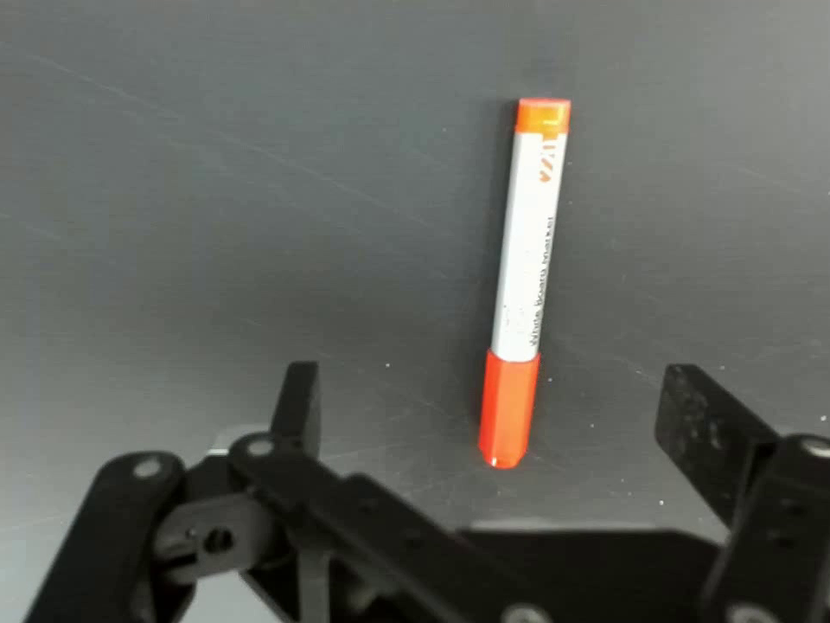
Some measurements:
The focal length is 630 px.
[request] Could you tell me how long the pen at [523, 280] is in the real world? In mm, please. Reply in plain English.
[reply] close to 140 mm
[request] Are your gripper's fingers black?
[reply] Yes, your gripper's fingers are black.
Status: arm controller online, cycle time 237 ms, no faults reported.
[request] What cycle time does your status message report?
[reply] 237 ms
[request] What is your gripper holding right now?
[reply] Nothing, it's empty.
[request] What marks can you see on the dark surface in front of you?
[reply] The dark surface has faint, light scratches and a scattering of small pale specks.
